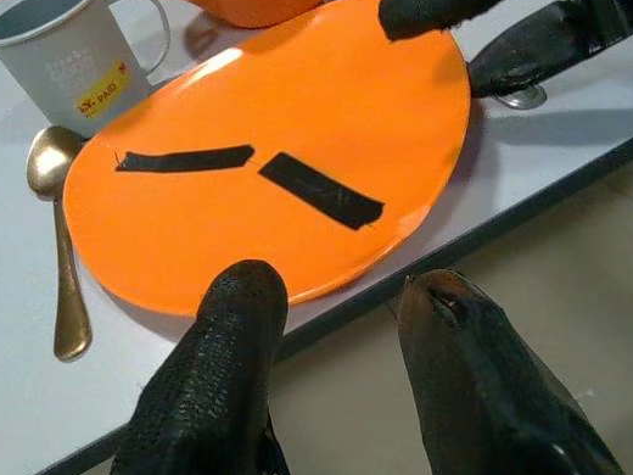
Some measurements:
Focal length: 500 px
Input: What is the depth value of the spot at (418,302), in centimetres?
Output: 9.1 centimetres
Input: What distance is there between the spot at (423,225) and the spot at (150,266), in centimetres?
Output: 12.8 centimetres
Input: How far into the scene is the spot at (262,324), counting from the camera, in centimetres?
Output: 7.6 centimetres
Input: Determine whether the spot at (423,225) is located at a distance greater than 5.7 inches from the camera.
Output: Yes
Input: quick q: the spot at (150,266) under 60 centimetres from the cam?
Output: Yes
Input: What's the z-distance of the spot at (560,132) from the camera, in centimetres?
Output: 23.8 centimetres
